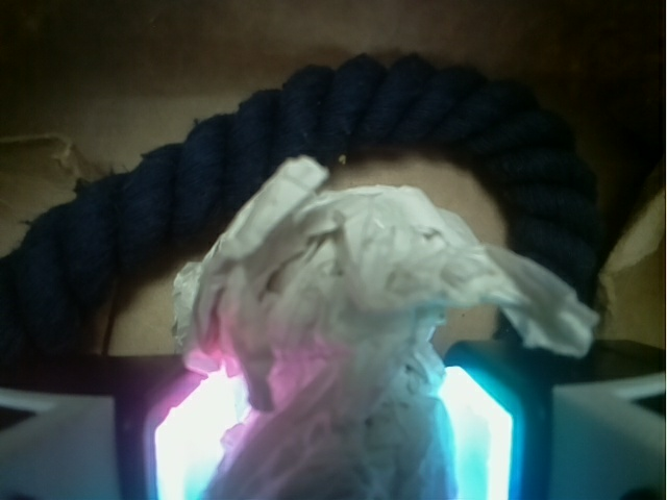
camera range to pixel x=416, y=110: 9 centimeters
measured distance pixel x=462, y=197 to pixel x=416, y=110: 3 centimeters
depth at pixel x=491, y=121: 9 centimeters
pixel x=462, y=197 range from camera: 10 centimeters
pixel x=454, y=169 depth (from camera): 10 centimeters
